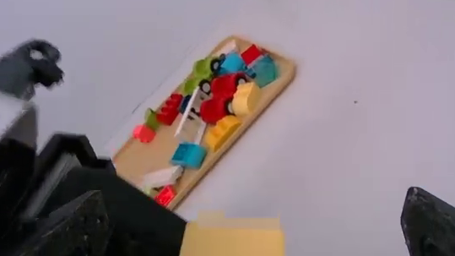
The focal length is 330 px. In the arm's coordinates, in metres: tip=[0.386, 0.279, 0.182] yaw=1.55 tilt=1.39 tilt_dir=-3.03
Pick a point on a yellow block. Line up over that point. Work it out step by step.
Yellow block: pixel (230, 252)
Where the gripper would land: (287, 232)
Error right in the picture ≈ -0.017 m
Error up in the picture ≈ -0.004 m
Picture right, in the arm's axes = (cos(yaw), sin(yaw)) = (cos(1.55), sin(1.55)) = (0.021, 1.000)
Picture up, in the arm's axes = (-sin(yaw), cos(yaw)) = (-1.000, 0.021)
Move = error right × picture right + error up × picture up = -0.017 × (0.021, 1.000) + (-0.004) × (-1.000, 0.021) = (0.004, -0.017) m
Goal = tip + move = (0.386, 0.279) + (0.004, -0.017) = (0.390, 0.262) m
Distance to move = √(0.004² + (-0.017)²) = 0.017 m
Lined up before the move (within 0.02 m)? 0.017 < 0.02, so yes
